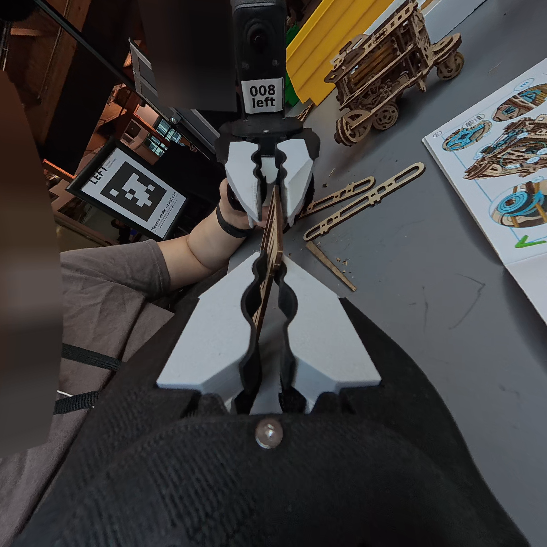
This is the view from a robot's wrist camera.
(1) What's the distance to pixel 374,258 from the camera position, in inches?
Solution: About 7.4 inches
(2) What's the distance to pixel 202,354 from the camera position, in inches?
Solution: About 2.8 inches
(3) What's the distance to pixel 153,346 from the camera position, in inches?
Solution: About 2.9 inches
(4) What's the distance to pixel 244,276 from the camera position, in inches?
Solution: About 4.3 inches
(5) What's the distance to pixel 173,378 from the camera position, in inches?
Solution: About 2.6 inches
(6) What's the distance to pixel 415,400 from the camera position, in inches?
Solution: About 2.4 inches
